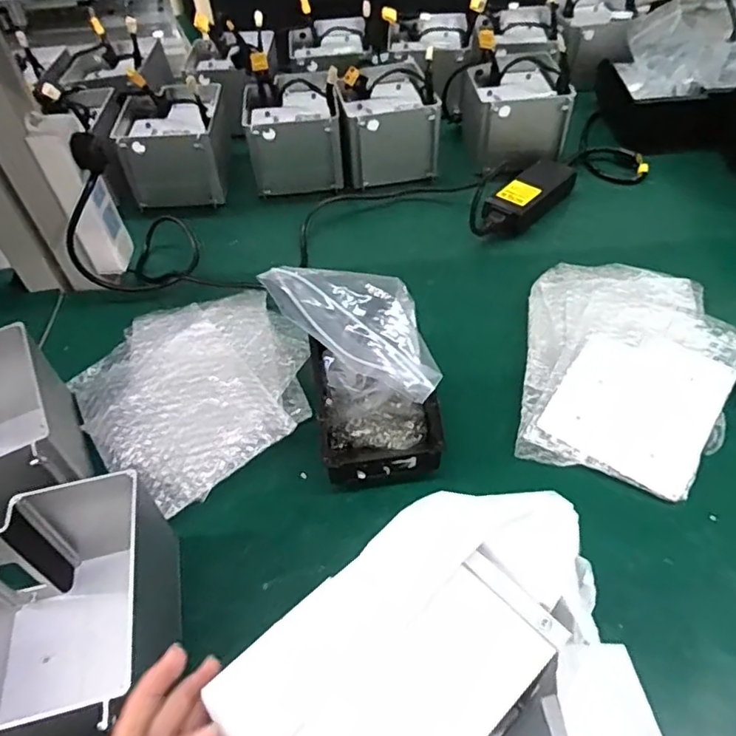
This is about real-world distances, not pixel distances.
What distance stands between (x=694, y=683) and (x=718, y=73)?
788mm

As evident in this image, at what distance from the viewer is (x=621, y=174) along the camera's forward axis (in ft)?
2.66

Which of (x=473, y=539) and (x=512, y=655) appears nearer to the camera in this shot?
(x=512, y=655)

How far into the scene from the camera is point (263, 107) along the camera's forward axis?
0.82 metres

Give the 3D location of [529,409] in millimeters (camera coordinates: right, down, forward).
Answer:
(151, 39, 536)

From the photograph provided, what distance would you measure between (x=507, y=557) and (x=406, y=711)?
96mm

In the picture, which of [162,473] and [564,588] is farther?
[162,473]

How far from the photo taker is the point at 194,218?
807 millimetres

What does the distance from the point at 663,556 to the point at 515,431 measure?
0.502ft

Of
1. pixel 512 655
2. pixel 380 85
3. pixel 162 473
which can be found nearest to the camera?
pixel 512 655

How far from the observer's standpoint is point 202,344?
1.961 feet

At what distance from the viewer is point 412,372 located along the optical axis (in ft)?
1.43

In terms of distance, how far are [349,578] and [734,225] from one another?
0.70 metres

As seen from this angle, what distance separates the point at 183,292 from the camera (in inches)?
26.08

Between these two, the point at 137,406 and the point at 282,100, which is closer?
the point at 137,406

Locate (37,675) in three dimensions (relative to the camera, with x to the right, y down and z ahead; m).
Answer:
(-0.236, 0.220, 0.411)

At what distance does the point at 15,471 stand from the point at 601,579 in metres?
0.45

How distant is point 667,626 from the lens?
0.42 metres

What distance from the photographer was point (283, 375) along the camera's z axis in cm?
56.5

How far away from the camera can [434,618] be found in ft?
1.00

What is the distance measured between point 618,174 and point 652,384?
1.364ft

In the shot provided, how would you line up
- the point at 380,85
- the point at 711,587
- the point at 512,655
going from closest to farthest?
1. the point at 512,655
2. the point at 711,587
3. the point at 380,85

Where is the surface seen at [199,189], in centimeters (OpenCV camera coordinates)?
(-23.0, -24.3, 78.2)
